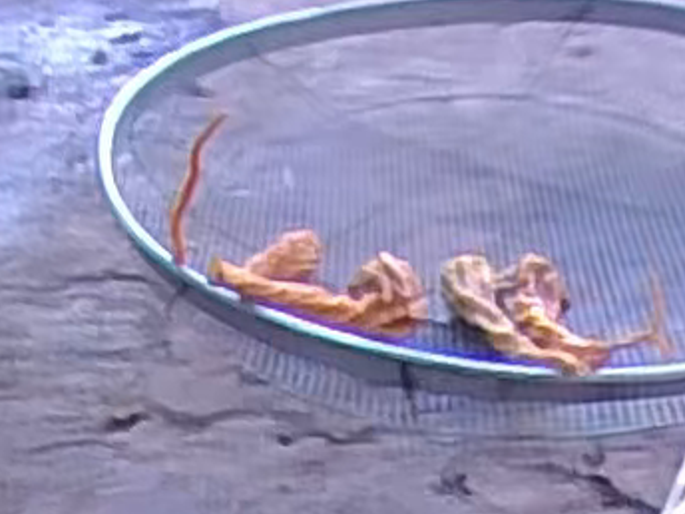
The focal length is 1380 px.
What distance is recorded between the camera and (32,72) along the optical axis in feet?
4.269

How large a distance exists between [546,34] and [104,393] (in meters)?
0.540

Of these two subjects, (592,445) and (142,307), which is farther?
(142,307)

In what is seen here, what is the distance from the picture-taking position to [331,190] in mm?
1036

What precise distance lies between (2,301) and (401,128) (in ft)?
1.198

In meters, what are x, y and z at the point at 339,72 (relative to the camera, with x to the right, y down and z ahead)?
(-0.003, -0.163, 1.230)

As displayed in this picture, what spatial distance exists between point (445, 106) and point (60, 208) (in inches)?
12.97

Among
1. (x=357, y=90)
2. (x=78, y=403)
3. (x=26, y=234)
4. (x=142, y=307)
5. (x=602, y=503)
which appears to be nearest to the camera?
(x=602, y=503)

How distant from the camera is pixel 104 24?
1412mm

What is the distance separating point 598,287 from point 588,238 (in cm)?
6.7

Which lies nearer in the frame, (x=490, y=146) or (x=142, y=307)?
(x=142, y=307)

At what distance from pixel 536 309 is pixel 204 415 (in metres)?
0.203

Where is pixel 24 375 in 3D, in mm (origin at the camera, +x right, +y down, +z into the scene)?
(-196, 73, 843)

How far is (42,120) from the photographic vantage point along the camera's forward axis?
47.17 inches

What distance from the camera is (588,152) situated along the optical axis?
1070mm

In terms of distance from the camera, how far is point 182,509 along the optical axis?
72.1 centimetres

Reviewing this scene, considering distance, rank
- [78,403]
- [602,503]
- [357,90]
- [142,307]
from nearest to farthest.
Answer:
[602,503] → [78,403] → [142,307] → [357,90]

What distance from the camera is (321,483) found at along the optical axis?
2.407 ft

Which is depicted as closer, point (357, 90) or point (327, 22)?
point (327, 22)

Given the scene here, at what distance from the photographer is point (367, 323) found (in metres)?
0.796

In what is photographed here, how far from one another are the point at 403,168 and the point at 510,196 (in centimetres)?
9.5

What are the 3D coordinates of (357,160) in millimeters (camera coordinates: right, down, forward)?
(11, -75, 1076)

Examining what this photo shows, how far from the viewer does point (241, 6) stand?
4.794 ft
